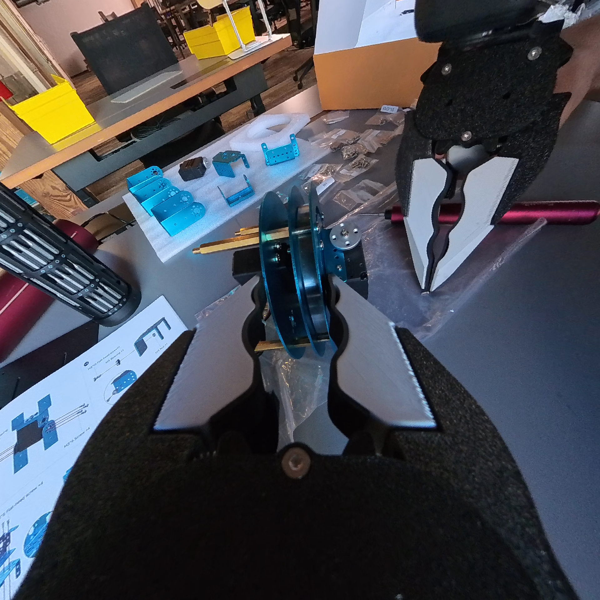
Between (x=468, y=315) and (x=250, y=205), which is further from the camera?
(x=250, y=205)

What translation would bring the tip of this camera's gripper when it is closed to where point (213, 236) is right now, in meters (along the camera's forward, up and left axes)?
(0.198, 0.074, 0.121)

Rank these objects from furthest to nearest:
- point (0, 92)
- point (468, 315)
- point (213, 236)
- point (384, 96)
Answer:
point (0, 92), point (384, 96), point (213, 236), point (468, 315)

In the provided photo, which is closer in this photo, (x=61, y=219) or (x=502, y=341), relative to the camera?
(x=502, y=341)

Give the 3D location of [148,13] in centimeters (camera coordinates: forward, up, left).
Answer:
(136.7, 155.5, 82.4)

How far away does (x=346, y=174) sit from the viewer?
35.6 cm

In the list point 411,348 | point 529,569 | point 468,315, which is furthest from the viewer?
point 468,315

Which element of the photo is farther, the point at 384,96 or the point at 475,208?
the point at 384,96

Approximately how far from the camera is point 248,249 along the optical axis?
0.531ft

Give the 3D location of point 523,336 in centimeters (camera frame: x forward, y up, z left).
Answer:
(18.2, -2.6, -16.1)

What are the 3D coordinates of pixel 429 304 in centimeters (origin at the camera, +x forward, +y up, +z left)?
(21.3, -0.4, -10.9)

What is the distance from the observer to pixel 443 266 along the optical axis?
0.642 feet

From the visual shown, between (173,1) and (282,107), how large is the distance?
7193 mm

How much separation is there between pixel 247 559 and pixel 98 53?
87.03 inches

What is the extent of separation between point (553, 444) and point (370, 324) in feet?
0.490

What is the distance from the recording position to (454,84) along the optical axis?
0.529ft

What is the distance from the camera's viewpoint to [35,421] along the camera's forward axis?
0.779ft

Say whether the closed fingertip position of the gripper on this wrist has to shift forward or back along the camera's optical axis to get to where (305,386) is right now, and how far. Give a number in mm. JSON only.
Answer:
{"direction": "forward", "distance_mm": 47}

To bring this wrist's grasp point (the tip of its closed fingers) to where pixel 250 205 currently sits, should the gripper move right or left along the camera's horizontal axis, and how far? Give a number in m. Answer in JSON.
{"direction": "left", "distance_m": 0.073}

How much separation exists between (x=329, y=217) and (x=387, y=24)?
547 millimetres

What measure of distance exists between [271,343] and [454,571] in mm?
129

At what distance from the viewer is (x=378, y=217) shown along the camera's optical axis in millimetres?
289

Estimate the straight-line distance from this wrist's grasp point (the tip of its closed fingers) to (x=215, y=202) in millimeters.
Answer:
310

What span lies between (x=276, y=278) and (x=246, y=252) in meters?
0.040

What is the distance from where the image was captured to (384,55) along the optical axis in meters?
0.387

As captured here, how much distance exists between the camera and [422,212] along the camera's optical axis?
0.641 ft

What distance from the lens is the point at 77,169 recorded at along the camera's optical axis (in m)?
0.952
